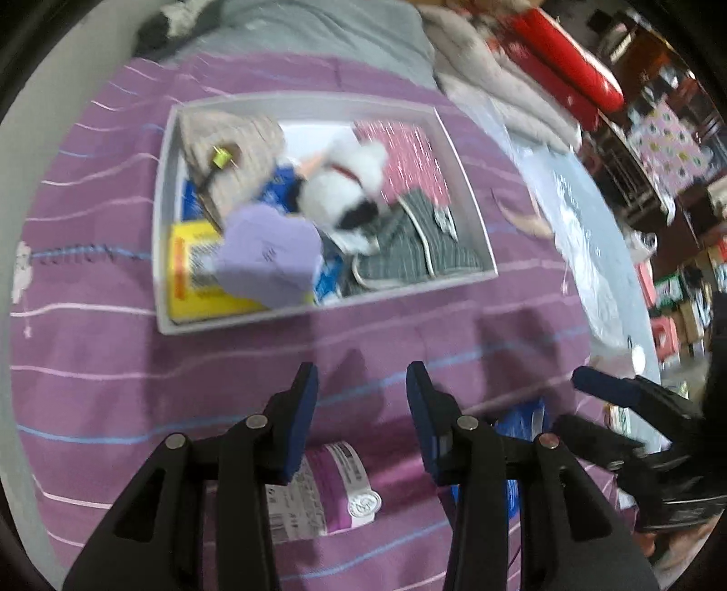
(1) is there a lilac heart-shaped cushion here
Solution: yes
